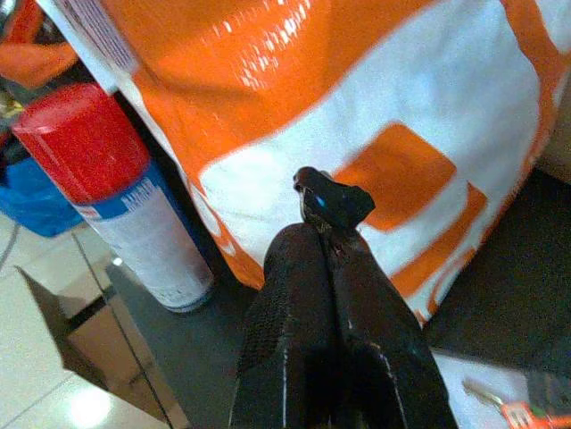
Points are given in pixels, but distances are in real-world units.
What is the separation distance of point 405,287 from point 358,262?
0.17 meters

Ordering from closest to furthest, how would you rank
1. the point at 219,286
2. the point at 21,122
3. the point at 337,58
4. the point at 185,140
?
1. the point at 337,58
2. the point at 185,140
3. the point at 21,122
4. the point at 219,286

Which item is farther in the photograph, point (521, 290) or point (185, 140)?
point (521, 290)

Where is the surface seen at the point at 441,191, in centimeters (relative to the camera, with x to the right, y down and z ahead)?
(8.2, -1.3, 19.5)

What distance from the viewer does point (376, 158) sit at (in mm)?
161

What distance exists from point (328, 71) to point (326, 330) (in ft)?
0.33

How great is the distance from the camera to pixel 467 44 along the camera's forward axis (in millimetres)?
151

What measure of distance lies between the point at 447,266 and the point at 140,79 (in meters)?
0.21

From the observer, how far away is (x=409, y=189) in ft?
0.59

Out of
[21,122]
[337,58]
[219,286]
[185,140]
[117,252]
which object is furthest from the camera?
[219,286]

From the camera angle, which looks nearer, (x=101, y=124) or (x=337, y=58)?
(x=337, y=58)

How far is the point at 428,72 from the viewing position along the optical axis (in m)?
0.15

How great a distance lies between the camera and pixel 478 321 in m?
0.28

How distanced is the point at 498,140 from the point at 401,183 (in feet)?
0.26

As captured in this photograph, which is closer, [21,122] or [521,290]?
[21,122]

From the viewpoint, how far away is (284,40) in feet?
0.40

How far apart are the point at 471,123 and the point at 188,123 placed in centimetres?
13.7

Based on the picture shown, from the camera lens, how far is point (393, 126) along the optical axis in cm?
15.5

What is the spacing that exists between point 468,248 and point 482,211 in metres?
0.03

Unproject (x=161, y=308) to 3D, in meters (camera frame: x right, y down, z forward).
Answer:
(-0.120, 0.089, 0.345)

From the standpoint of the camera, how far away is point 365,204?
0.10m

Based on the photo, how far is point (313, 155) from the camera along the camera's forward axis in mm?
150

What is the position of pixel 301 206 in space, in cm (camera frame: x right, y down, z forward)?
(0.4, -0.3, 10.6)
